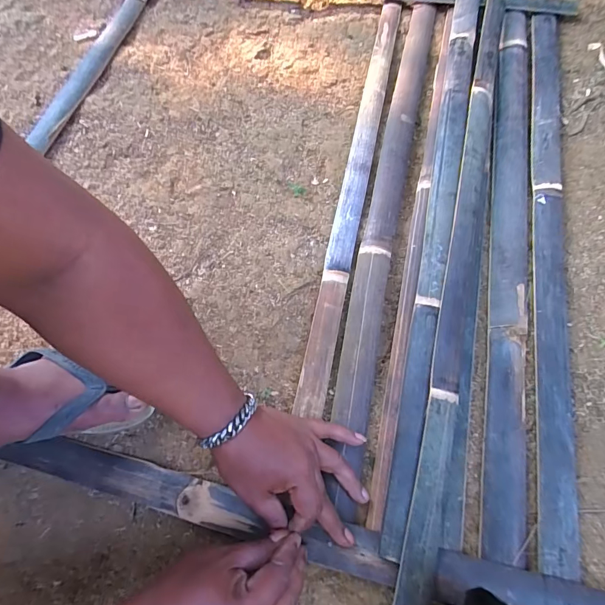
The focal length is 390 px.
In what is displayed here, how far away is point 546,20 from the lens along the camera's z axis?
65.6 centimetres

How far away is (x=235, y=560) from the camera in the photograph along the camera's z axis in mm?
316

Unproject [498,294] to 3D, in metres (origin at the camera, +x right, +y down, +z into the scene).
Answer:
(0.240, -0.009, 0.467)

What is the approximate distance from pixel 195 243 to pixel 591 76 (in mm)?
671

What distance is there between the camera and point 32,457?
1.359ft

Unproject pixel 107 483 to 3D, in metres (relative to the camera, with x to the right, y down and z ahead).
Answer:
(-0.200, 0.187, 0.399)

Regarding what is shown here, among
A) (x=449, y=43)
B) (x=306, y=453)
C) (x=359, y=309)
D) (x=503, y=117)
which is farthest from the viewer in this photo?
(x=449, y=43)

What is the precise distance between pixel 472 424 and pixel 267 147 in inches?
18.68

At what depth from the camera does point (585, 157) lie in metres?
0.554

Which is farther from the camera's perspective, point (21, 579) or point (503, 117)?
point (503, 117)

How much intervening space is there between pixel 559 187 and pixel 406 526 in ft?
1.544

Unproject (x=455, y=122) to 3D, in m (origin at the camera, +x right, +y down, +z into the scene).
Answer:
(0.217, -0.254, 0.548)

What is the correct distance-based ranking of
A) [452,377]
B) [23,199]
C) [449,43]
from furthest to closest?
[449,43]
[452,377]
[23,199]

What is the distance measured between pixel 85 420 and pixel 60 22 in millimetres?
798

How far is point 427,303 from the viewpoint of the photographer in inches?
17.36

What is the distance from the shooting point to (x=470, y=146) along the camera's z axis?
0.525 meters

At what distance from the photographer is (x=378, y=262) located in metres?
0.488

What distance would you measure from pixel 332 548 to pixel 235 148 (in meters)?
0.543

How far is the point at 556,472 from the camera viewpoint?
0.380 m

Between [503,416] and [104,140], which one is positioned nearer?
[503,416]

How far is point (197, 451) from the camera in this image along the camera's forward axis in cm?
42.5

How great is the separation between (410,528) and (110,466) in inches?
12.26

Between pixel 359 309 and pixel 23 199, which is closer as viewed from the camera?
pixel 23 199
